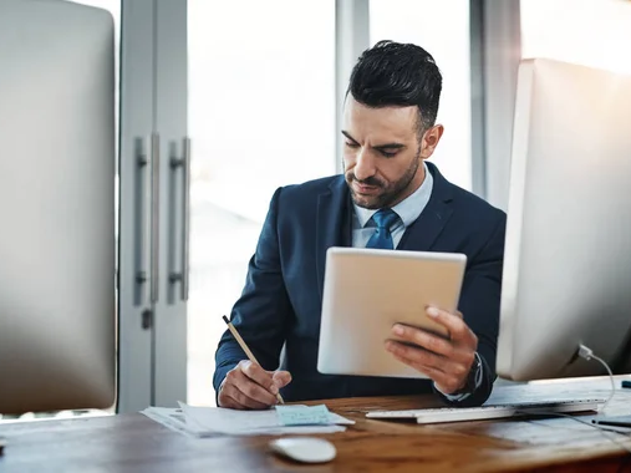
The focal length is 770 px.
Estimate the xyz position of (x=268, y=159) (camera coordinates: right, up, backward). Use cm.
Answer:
(-16, 27, -269)

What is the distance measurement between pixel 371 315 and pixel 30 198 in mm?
579

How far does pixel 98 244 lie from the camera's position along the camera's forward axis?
0.86m

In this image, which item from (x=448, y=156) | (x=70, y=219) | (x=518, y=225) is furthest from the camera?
(x=448, y=156)

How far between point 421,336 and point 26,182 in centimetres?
65

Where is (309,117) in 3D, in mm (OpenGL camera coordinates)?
(-23, 434, -2828)

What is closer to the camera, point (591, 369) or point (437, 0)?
point (591, 369)

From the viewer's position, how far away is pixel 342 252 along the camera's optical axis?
116 cm

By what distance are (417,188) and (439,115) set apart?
1381 mm

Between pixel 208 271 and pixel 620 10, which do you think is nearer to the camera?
pixel 208 271

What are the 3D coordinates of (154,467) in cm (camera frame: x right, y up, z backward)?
(-18, -26, -88)

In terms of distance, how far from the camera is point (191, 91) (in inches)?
97.4

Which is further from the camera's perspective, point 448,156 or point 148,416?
point 448,156

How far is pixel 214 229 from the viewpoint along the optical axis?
253cm

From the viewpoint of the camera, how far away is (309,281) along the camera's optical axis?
1.84m

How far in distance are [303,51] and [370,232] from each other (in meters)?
1.17

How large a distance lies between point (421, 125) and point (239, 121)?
832mm

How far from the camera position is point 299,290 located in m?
1.85

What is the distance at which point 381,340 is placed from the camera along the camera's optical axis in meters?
1.24

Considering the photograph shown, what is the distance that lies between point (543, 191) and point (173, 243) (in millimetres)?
1497

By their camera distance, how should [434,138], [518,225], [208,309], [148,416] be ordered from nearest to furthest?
[518,225] → [148,416] → [434,138] → [208,309]

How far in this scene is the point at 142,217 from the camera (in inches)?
90.4

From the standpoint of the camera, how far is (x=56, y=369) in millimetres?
888
